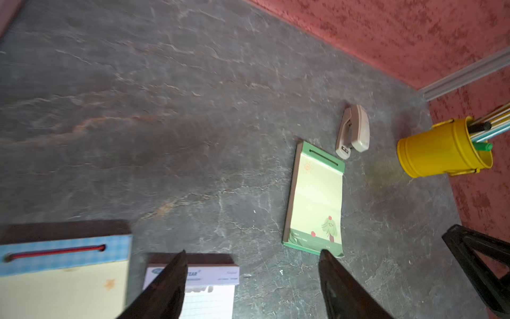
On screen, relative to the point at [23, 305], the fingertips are higher.
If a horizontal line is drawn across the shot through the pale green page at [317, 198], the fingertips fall below it.
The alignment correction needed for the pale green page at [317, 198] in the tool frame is 98 mm right and 86 mm down.
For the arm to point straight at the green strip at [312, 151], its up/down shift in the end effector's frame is 33 mm down.
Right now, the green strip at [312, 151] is 224 mm from the gripper tips.
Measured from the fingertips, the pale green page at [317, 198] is 202 mm away.
